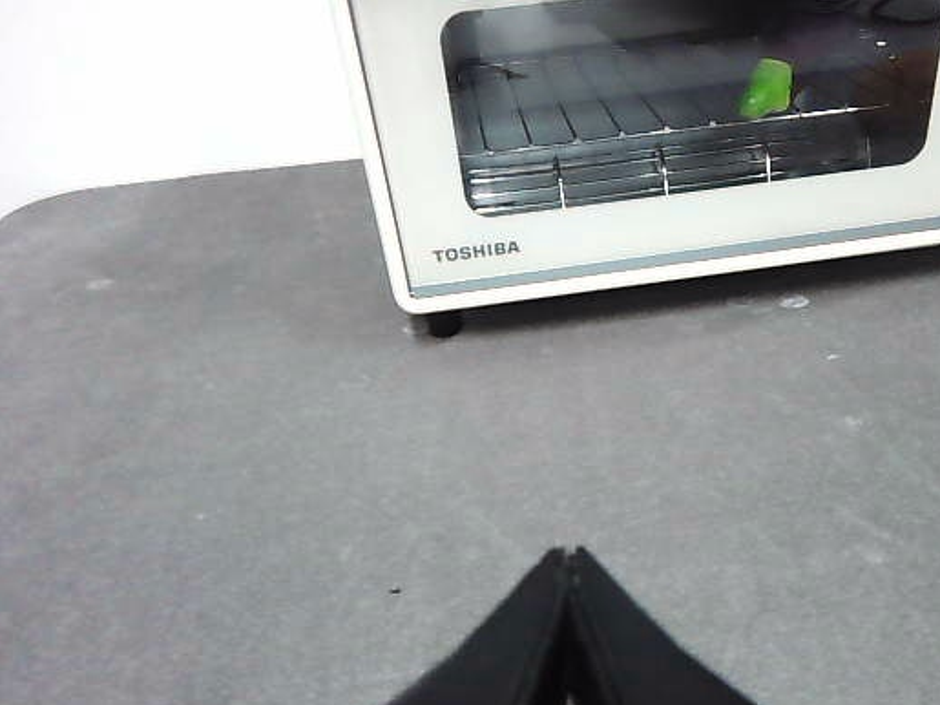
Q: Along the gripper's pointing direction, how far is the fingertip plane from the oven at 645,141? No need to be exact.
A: Approximately 0.30 metres.
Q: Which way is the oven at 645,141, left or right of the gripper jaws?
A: It's right for the oven at 645,141.
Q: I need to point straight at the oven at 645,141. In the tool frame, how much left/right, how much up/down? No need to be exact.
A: The gripper should go 0.03 metres right and 0.05 metres up.
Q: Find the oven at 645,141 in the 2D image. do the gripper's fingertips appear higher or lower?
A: The gripper's fingertips are lower in the 2D image.
